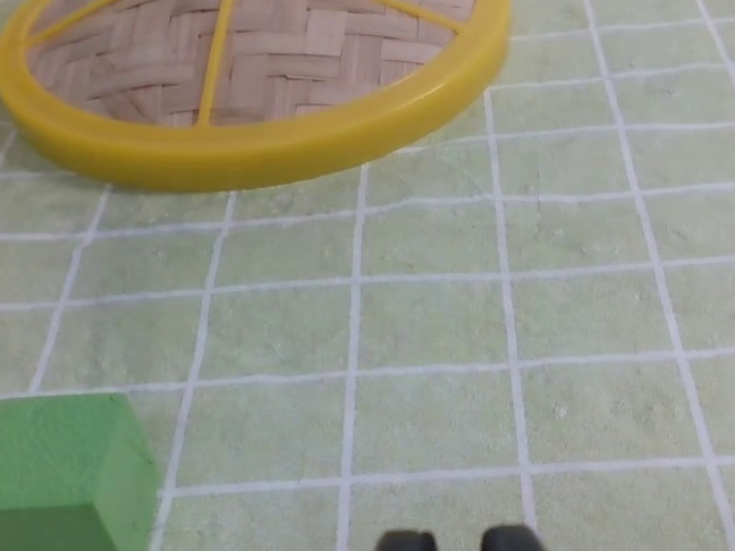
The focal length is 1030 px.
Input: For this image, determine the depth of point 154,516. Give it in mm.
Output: 268 mm
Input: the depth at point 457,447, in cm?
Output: 27.3 cm
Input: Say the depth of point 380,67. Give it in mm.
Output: 394 mm
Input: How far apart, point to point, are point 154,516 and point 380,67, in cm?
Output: 19.9 cm
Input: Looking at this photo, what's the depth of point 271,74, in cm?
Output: 39.4 cm
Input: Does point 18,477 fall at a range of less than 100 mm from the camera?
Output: Nope
